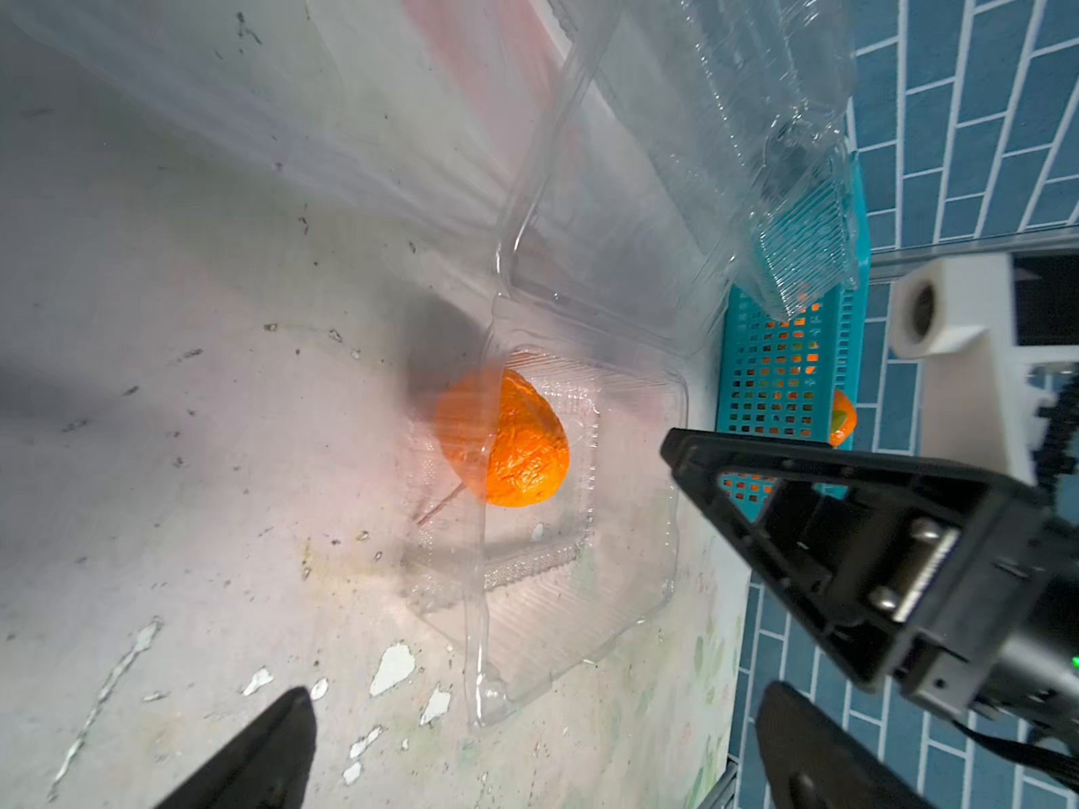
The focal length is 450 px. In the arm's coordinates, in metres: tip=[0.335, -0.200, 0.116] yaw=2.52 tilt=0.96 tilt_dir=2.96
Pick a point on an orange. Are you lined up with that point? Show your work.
Orange: pixel (531, 447)
Spot straight below the gripper: (305, 564)
Gap right in the picture ≈ 0.060 m
Gap up in the picture ≈ 0.035 m
Picture right, in the arm's axes = (cos(yaw), sin(yaw)) = (cos(2.52), sin(2.52)) = (-0.813, 0.582)
Picture up, in the arm's axes = (-sin(yaw), cos(yaw)) = (-0.582, -0.813)
Move = gap right × picture right + gap up × picture up = 0.060 × (-0.813, 0.582) + 0.035 × (-0.582, -0.813) = (-0.069, 0.006) m
Goal = tip + move = (0.335, -0.200) + (-0.069, 0.006) = (0.266, -0.194) m
Length of the move = √((-0.069)² + 0.006²) = 0.069 m
Lined up (within 0.02 m)? 0.069 ≥ 0.02, so no
